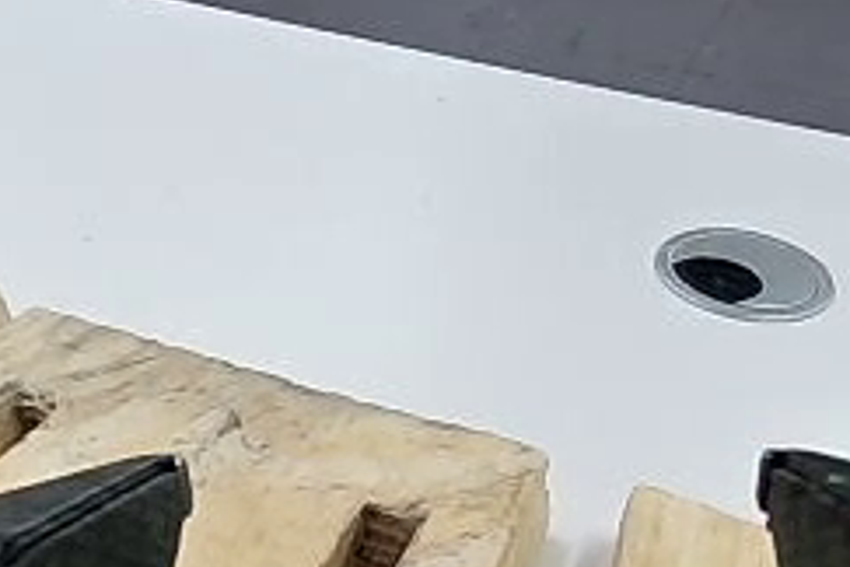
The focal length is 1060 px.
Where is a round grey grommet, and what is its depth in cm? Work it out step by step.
Pixel: (739, 274)
Edges: (655, 256), (834, 292)
Size in the image = sqrt((834 - 655)^2 + (292 - 256)^2) = 183 px
Physical size ≈ 5.9 cm
Distance from the camera = focal length * physical size / size in the image = 1060 * 5.9 / 183 = 34.2 cm
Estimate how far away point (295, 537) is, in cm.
20.9
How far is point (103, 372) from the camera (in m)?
0.248
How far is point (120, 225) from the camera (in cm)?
35.2
